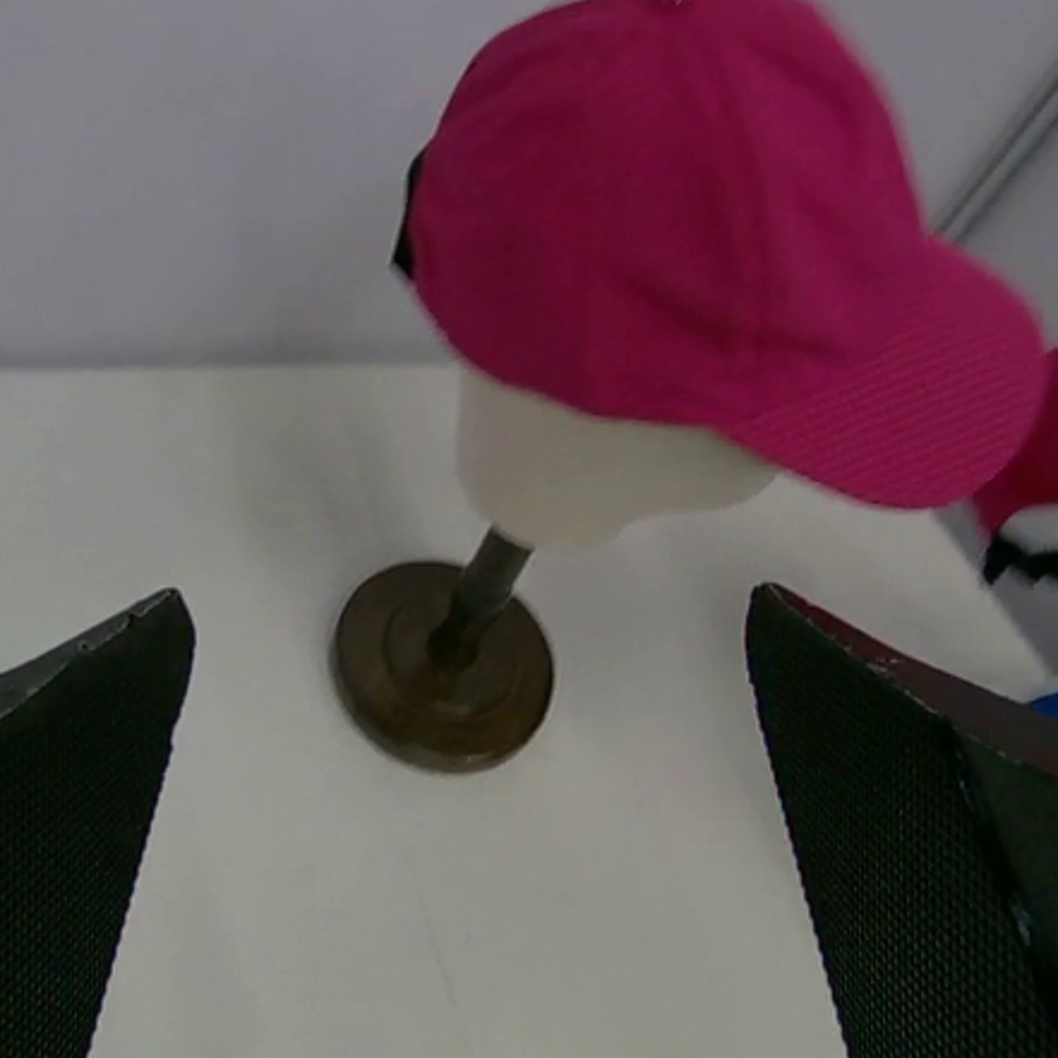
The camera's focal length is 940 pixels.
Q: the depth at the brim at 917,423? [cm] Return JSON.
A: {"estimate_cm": 32.9}
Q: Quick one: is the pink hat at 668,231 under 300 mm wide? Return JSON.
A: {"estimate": true}
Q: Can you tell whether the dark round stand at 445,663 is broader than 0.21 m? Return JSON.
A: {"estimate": false}
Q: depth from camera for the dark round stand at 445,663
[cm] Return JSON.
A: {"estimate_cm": 59.2}
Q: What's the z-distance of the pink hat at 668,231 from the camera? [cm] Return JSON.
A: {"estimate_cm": 28.2}
